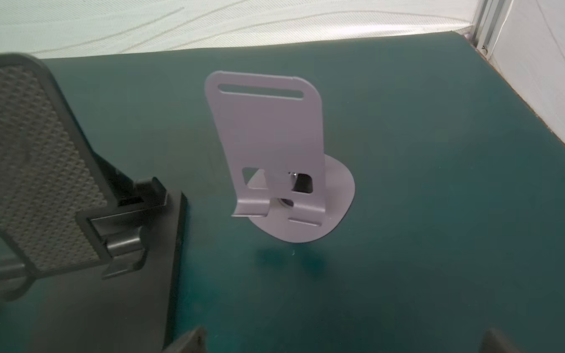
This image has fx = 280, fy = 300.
Now find how far pixel 533,30 is from pixel 402,197. (in inches) No need to be exact. Leave out the unit.
Answer: 12
distance from camera to pixel 315,287? (in inches) No need to be exact. Leave out the unit.
Answer: 7
From the camera's point of view, how much farther is pixel 325,81 than pixel 510,125? (in inches) No need to be exact. Leave out the unit.
Answer: 3
By what amount is pixel 192,6 deeper than pixel 402,197? (in inches) No need to be exact. Leave out the unit.
Answer: 7
Work out whether pixel 533,30 or pixel 88,286 is the more distant one.
Answer: pixel 533,30
Next, the distance between pixel 325,81 and pixel 510,125. (in inches) No need to be exact. Leave out the unit.
Answer: 8
